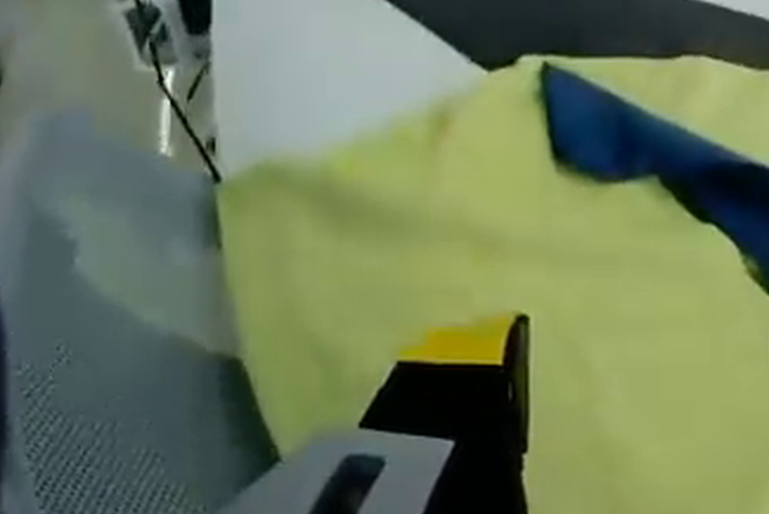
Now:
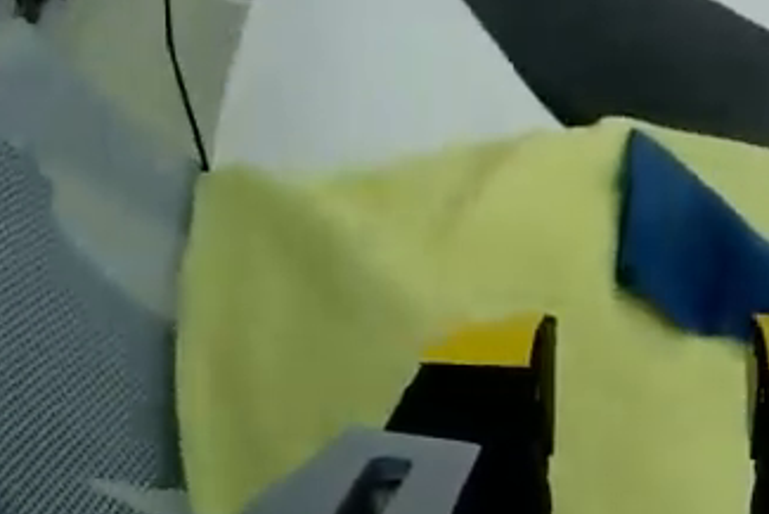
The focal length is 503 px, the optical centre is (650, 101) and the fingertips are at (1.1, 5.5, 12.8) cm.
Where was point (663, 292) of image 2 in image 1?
[588, 158]
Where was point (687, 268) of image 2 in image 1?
[602, 140]
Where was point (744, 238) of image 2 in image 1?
[639, 116]
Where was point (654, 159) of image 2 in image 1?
[564, 81]
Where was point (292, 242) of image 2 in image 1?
[315, 202]
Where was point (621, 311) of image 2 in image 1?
[562, 177]
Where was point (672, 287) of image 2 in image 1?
[594, 154]
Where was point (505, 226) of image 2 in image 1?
[469, 149]
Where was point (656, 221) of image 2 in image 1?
[575, 119]
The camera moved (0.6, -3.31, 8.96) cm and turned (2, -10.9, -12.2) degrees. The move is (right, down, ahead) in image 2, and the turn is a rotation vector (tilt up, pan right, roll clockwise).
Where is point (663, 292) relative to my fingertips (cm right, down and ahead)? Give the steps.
Match in image 1: (588, 158)
Lens distortion: small
With the camera's turn undone = (588, 158) rotated by (-2, 10.9, 12.2) degrees = (671, 171)
Shift in y = 171 - 292 = -121 px
Pixels from centre = 171 - 101 = 70 px
Depth = (focal length * move down - pixels from centre * move ahead) / shift = (503 * (-3.31) - 70 * 8.96) / (-121) = (-1664.93 - 627.2) / (-121) = -2292.13 / (-121) = 18.9 cm
Right of the camera ~ 0.5 cm
Down from the camera ~ 7.6 cm
From the fingertips = (right, down, depth) - fingertips = (0.5, 7.6, 18.9) - (1.1, 5.5, 12.8) = (-0.6, 2.1, 6.1) cm
Between the fingers? no
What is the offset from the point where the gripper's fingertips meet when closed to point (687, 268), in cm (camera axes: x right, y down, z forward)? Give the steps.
Match in image 1: (602, 140)
Lens distortion: small
With the camera's turn undone = (602, 140) rotated by (-2, 10.9, 12.2) degrees = (688, 157)
Shift in y = 157 - 268 = -111 px
Pixels from centre = 157 - 101 = 56 px
Depth = (focal length * move down - pixels from centre * move ahead) / shift = (503 * (-3.31) - 56 * 8.96) / (-111) = (-1664.93 - 501.76) / (-111) = -2166.69 / (-111) = 19.5 cm
Right of the camera ~ 1.5 cm
Down from the camera ~ 6.8 cm
From the fingertips = (right, down, depth) - fingertips = (1.5, 6.8, 19.5) - (1.1, 5.5, 12.8) = (0.4, 1.3, 6.7) cm
Between the fingers? no
